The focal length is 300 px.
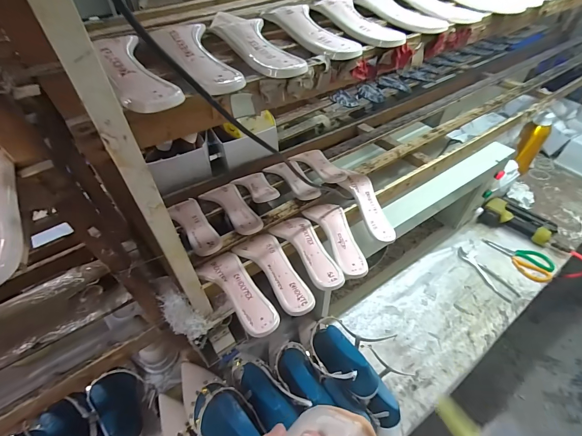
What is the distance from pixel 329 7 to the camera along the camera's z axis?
1.462ft

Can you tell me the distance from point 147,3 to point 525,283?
7.858 feet

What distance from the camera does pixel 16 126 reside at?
250 millimetres

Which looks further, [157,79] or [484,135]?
[484,135]

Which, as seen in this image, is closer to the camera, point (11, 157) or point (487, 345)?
point (11, 157)

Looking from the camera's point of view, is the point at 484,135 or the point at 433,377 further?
the point at 484,135

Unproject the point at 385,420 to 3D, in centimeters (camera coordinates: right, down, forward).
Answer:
(18.1, 39.0, 57.1)

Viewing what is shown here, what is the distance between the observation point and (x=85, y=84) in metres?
0.227

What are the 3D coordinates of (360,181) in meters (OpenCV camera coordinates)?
(0.148, -0.077, 0.630)

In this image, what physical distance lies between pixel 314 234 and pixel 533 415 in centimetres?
130.7

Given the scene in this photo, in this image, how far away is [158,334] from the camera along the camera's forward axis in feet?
1.609

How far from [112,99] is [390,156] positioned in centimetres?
61.3

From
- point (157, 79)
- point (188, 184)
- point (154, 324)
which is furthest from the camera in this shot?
point (188, 184)

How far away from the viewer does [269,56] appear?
342mm

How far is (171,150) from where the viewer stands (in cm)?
68.6

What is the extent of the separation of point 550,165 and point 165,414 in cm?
150.7

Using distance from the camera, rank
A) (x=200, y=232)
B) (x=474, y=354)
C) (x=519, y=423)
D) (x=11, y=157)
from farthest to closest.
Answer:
(x=519, y=423) → (x=474, y=354) → (x=200, y=232) → (x=11, y=157)

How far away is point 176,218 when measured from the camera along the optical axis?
575 millimetres

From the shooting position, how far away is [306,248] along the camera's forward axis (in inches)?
20.72

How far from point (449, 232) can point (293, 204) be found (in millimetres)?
602

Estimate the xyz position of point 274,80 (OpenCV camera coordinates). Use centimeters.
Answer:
(-1.8, -15.5, 33.3)

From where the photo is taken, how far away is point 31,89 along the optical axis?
14.96 inches

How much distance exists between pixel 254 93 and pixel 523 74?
1.477 metres
